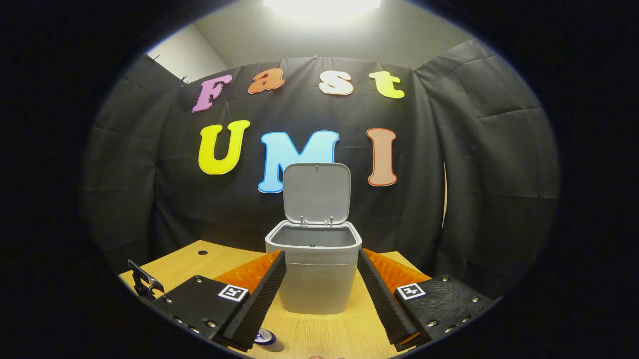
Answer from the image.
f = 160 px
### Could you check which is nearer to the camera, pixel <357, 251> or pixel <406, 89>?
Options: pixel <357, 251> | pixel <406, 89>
pixel <357, 251>

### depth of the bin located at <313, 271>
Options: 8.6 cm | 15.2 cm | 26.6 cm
26.6 cm

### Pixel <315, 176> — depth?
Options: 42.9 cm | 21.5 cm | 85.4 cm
42.9 cm

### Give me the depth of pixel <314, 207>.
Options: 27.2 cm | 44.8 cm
44.8 cm

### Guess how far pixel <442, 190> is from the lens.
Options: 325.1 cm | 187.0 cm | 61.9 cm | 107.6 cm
61.9 cm

